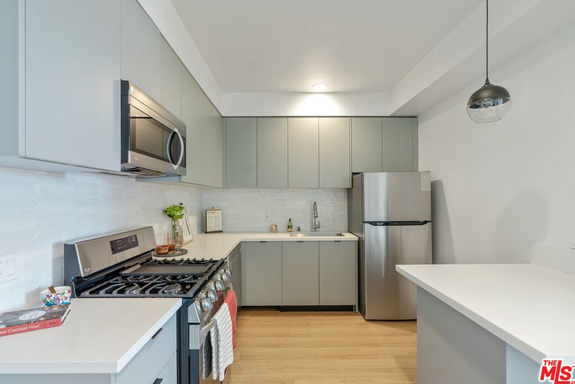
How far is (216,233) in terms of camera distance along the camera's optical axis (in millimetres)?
3559

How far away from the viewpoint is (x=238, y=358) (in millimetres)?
2347

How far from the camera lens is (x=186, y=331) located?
1331mm

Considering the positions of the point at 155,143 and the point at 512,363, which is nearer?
the point at 512,363

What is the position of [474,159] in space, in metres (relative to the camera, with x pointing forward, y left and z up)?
(2.48, -1.62, 0.28)

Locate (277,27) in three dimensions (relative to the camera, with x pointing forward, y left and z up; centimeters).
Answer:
(213, 8, 123)

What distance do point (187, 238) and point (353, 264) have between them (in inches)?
72.6

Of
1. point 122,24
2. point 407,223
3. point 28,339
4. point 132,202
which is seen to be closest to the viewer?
point 28,339

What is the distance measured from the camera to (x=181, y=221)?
2902 millimetres

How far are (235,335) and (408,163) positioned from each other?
9.06 ft

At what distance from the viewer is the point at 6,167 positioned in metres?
1.07

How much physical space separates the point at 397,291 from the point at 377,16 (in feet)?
8.49

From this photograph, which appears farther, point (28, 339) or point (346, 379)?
point (346, 379)

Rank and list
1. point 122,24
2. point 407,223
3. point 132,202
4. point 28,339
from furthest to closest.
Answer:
point 407,223, point 132,202, point 122,24, point 28,339

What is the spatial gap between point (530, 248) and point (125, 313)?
238 centimetres

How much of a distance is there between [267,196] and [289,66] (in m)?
1.68

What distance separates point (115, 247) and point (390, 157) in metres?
3.05

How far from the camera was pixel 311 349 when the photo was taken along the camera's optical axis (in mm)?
2482

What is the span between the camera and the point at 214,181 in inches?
120

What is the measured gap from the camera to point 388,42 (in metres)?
2.36

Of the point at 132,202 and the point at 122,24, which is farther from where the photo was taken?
the point at 132,202

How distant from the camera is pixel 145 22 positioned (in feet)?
4.96

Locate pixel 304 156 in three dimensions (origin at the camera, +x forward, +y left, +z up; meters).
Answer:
(3.51, -0.21, 0.44)
